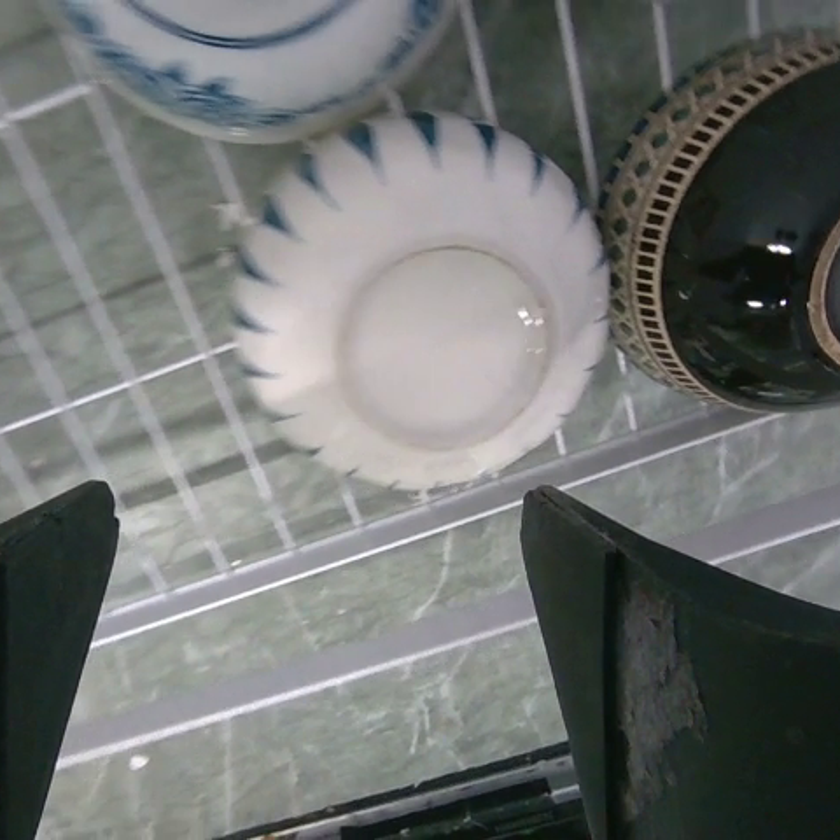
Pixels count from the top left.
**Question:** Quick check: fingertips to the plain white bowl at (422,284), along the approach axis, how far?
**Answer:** 4.9 cm.

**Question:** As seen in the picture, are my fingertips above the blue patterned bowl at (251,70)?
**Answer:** No.

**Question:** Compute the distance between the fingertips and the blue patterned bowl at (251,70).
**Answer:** 9.7 cm.

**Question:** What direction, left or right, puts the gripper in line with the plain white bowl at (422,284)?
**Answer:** Right.

